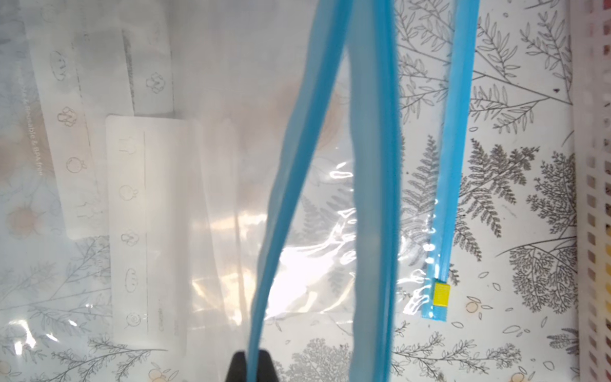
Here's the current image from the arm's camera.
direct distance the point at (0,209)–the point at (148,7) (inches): 5.7
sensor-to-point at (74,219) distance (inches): 7.5
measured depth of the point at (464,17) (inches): 7.9
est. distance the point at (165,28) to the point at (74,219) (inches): 4.7
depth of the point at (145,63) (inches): 7.0
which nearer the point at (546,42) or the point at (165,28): point at (165,28)
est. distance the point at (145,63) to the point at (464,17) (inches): 7.0
